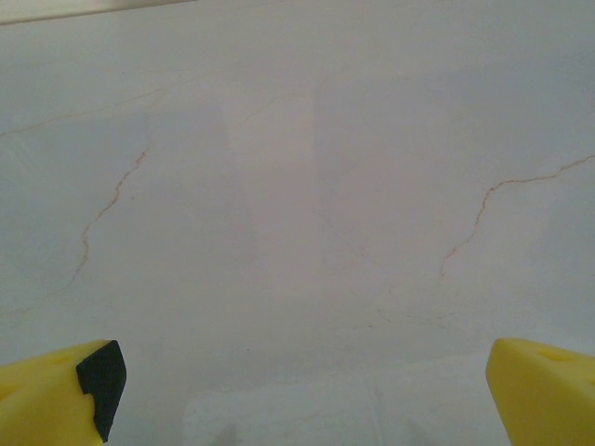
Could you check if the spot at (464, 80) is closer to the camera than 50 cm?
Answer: Yes.
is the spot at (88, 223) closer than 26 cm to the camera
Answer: Yes.
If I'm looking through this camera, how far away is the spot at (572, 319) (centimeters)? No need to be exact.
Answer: 15
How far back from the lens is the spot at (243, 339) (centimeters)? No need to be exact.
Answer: 16
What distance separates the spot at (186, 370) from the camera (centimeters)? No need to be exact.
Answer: 15
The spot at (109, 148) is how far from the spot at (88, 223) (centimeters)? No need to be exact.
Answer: 6
